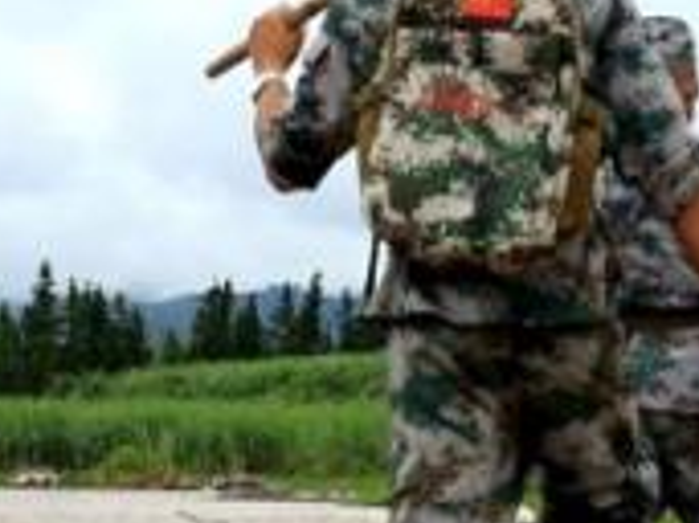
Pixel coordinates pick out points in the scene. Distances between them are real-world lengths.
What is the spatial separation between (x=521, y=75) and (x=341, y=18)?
453mm

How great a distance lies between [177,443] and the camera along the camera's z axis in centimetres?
3075

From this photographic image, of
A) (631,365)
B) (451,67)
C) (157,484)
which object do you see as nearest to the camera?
(451,67)

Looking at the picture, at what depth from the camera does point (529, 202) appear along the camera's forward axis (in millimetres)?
4466

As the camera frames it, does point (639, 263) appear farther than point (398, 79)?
Yes

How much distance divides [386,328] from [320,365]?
4767 cm

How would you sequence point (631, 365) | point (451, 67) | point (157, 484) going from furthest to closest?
point (157, 484) > point (631, 365) > point (451, 67)

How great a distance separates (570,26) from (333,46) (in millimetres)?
523

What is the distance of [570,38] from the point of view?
179 inches

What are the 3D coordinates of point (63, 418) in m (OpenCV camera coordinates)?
(-4.40, 2.44, 32.18)

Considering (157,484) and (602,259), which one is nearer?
(602,259)

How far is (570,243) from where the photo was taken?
4.58 metres

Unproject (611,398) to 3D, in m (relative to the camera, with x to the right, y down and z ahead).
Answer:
(0.57, 0.30, 4.77)

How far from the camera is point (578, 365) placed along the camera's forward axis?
467cm

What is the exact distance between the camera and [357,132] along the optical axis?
4.67 meters

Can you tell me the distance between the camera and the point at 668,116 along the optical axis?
470cm

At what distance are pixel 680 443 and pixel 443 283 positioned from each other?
222cm

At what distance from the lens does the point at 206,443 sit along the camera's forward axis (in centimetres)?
3087

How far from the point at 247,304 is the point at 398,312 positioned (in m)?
70.4

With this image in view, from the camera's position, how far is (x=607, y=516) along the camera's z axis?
5.19 meters

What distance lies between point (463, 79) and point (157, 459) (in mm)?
25691

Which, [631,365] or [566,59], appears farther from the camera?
[631,365]

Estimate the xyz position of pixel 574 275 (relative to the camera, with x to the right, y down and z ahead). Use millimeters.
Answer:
(476, 31, 4614)
